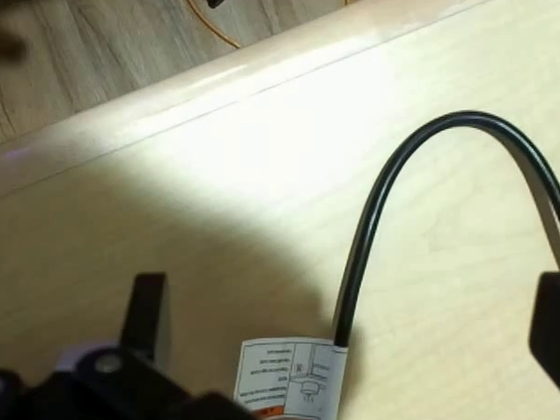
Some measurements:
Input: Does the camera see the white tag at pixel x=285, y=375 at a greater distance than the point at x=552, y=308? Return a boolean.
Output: True
